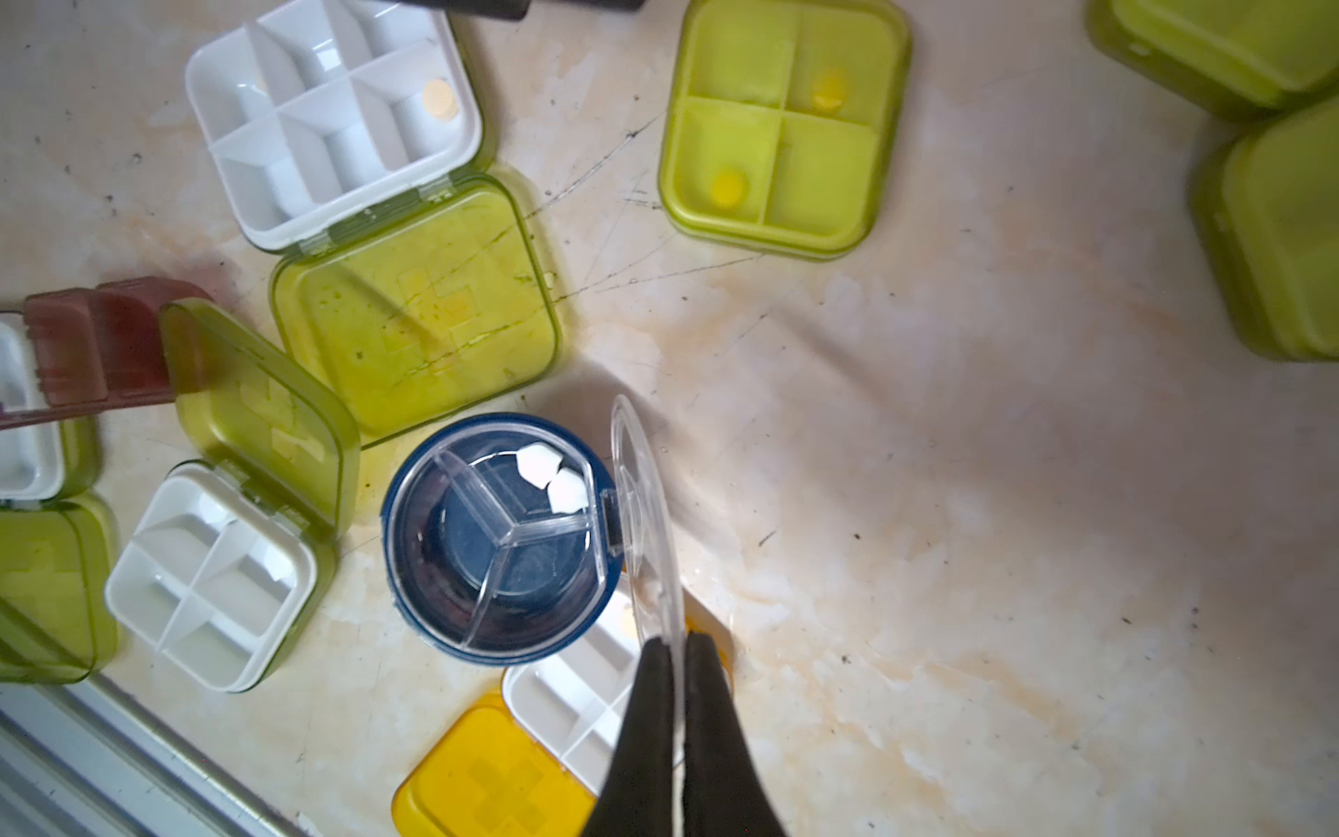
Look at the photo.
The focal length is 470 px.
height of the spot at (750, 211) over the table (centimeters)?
1.8 cm
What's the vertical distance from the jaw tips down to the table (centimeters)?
8.2 cm
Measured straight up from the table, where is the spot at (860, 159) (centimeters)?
1.8 cm
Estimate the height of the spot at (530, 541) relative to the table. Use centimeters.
2.3 cm
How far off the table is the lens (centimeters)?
17.2 cm
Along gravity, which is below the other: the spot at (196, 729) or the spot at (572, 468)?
the spot at (196, 729)
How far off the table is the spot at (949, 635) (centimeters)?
0.0 cm
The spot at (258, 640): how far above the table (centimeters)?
1.6 cm
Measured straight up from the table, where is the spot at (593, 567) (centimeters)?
2.7 cm
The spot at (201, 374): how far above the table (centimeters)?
2.5 cm
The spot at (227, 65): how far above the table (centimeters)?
1.5 cm
